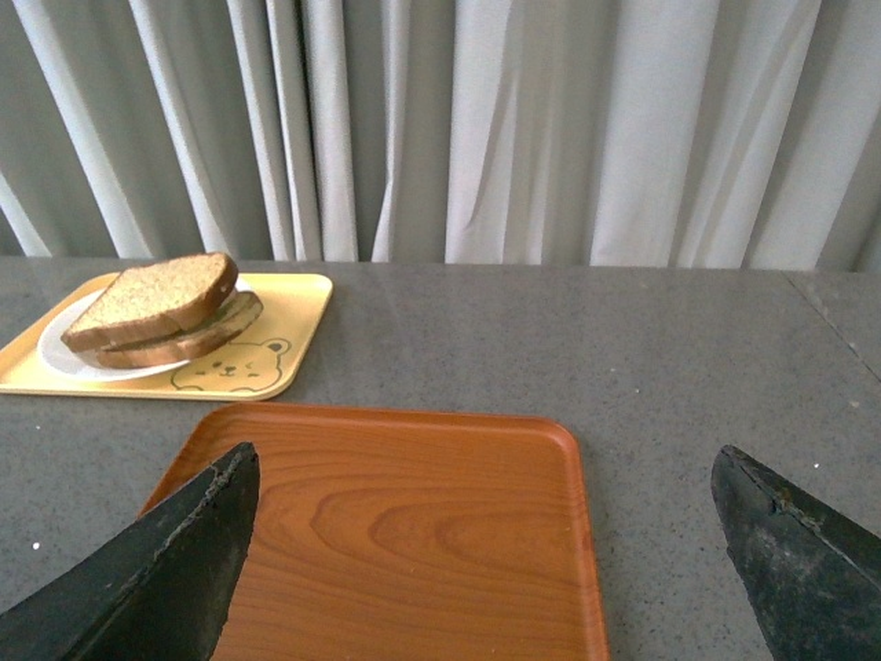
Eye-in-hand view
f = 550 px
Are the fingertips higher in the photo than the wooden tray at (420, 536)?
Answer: Yes.
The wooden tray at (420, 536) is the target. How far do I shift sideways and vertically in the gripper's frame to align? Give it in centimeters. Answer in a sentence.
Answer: The alignment correction needed for the wooden tray at (420, 536) in the gripper's frame is 2.2 centimeters to the left and 23.1 centimeters down.
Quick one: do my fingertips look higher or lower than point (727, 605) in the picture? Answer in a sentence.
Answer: The fingertips are higher in the picture.
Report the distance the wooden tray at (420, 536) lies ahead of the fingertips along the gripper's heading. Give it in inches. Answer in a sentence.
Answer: Ignoring sideways offset, the wooden tray at (420, 536) is ahead of the fingertips along the gripper's axis by 6.9 inches.
